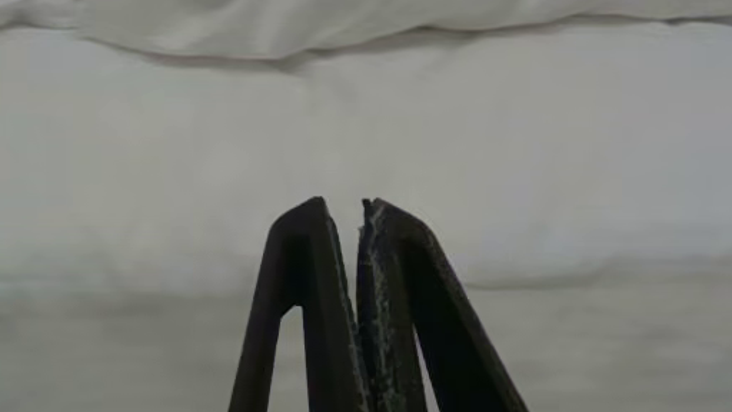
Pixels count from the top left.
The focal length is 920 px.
Input: What's the straight distance from the surface at (576, 318) over to the surface at (105, 341)?
[1] 0.097 meters
[2] 0.437 meters
[3] 0.206 meters
Output: [3]
Input: What's the straight distance from the surface at (674, 119) over to the surface at (619, 399)?
[1] 0.132 meters
[2] 0.084 meters
Output: [1]
Input: What's the straight distance from the surface at (216, 163) over to the surface at (6, 43)?
[1] 0.501 meters
[2] 0.131 meters
[3] 0.321 meters
[4] 0.205 meters
Output: [2]
Input: please estimate depth for the surface at (576, 318)
[1] 0.233 meters
[2] 0.724 meters
[3] 0.411 meters
Output: [3]
Input: Can you tell how far the surface at (105, 341) is from the camera?
[1] 0.816 meters
[2] 0.391 meters
Output: [2]
Input: Depth estimate for the surface at (50, 408), please.
[1] 0.243 meters
[2] 0.401 meters
Output: [2]
Input: From this vantage point, how far off is the surface at (6, 43)?
[1] 0.440 meters
[2] 0.662 meters
[3] 0.292 meters
Output: [1]
